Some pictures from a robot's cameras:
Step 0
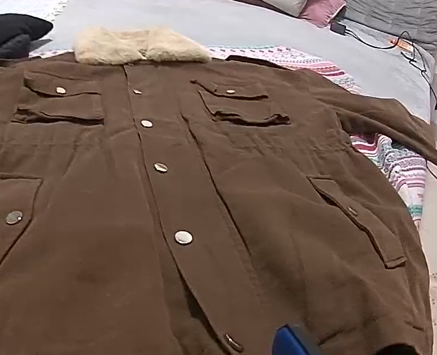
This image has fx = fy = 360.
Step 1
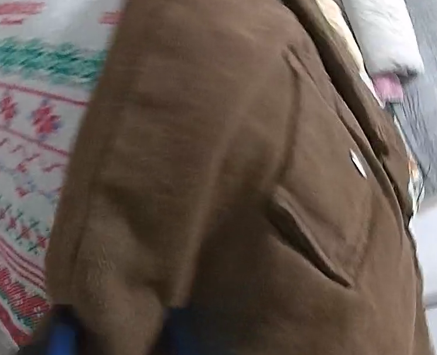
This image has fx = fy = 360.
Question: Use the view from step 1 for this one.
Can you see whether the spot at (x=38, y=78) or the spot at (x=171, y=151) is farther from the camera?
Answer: spot at (x=38, y=78)

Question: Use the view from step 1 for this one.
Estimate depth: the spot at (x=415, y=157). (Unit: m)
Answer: 1.859

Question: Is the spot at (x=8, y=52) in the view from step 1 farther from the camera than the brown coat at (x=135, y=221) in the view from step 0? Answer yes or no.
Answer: No

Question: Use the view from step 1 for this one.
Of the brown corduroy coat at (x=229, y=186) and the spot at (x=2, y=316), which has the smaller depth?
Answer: brown corduroy coat at (x=229, y=186)

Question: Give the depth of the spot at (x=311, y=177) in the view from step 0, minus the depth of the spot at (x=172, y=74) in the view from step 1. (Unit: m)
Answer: 0.279

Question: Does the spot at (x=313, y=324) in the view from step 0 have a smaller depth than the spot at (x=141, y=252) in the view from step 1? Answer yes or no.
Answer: No

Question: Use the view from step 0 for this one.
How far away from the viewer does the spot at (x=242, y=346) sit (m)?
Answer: 0.190

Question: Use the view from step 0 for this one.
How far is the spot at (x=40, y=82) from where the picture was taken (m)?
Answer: 0.473

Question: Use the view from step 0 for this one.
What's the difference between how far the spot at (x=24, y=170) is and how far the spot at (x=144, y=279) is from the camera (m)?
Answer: 0.091

